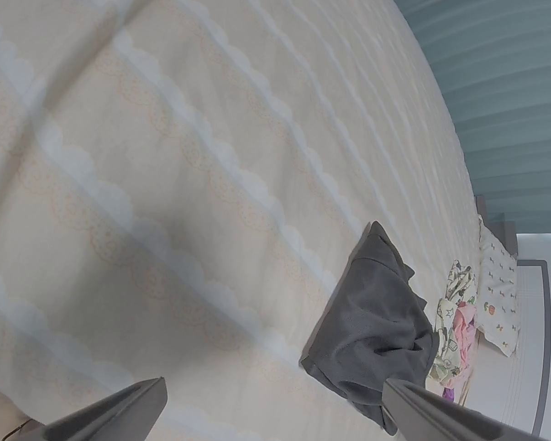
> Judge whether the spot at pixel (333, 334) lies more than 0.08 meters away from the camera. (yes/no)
yes
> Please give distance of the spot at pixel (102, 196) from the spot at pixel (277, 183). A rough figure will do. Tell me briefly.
The spot at pixel (102, 196) and the spot at pixel (277, 183) are 0.12 meters apart.
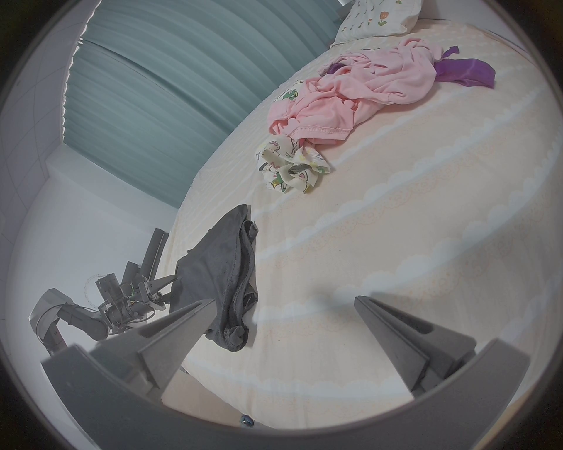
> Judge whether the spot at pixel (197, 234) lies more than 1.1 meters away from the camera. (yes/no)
no
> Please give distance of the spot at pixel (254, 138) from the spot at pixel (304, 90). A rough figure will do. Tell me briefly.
The spot at pixel (254, 138) and the spot at pixel (304, 90) are 0.34 meters apart.
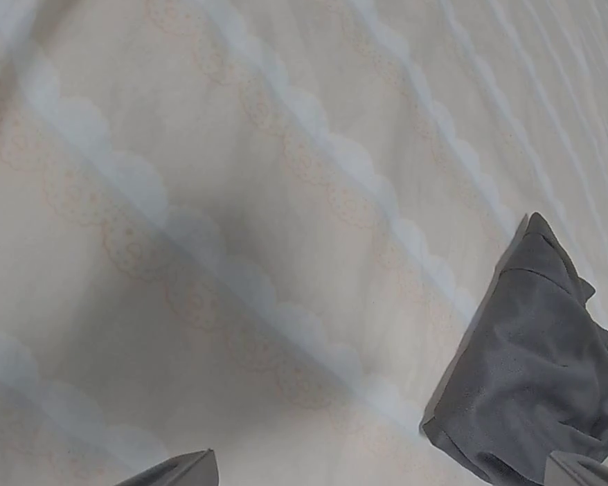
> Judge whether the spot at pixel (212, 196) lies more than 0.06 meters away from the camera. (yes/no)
yes
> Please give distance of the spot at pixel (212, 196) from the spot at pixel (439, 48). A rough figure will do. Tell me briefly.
The spot at pixel (212, 196) and the spot at pixel (439, 48) are 0.18 meters apart.
